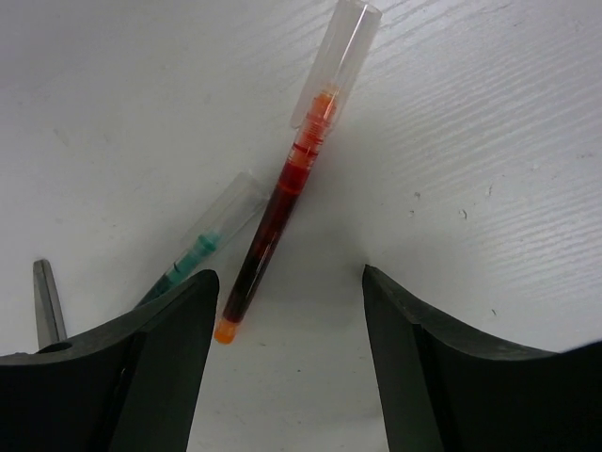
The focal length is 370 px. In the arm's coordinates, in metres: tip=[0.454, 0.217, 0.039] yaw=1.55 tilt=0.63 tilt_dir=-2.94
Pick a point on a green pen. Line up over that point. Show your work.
Green pen: at (202, 250)
Where the gripper would land: (293, 269)
Offset right in the picture ≈ -0.037 m
Offset up in the picture ≈ 0.008 m
Picture right, in the arm's axes = (cos(yaw), sin(yaw)) = (cos(1.55), sin(1.55)) = (0.021, 1.000)
Picture up, in the arm's axes = (-sin(yaw), cos(yaw)) = (-1.000, 0.021)
Move = offset right × picture right + offset up × picture up = -0.037 × (0.021, 1.000) + 0.008 × (-1.000, 0.021) = (-0.009, -0.037) m
Target = tip + move = (0.454, 0.217) + (-0.009, -0.037) = (0.445, 0.180) m
Length of the move = √((-0.009)² + (-0.037)²) = 0.038 m
Lined up before the move (within 0.02 m)? 0.038 ≥ 0.02, so no
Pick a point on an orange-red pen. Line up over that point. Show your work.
Orange-red pen: at (282, 202)
Where the gripper would land: (293, 269)
Offset right in the picture ≈ -0.002 m
Offset up in the picture ≈ 0.030 m
Picture right, in the arm's axes = (cos(yaw), sin(yaw)) = (cos(1.55), sin(1.55)) = (0.021, 1.000)
Picture up, in the arm's axes = (-sin(yaw), cos(yaw)) = (-1.000, 0.021)
Move = offset right × picture right + offset up × picture up = -0.002 × (0.021, 1.000) + 0.030 × (-1.000, 0.021) = (-0.030, -0.001) m
Target = tip + move = (0.454, 0.217) + (-0.030, -0.001) = (0.424, 0.216) m
Length of the move = √((-0.030)² + (-0.001)²) = 0.030 m
Lined up before the move (within 0.02 m)? 0.030 ≥ 0.02, so no
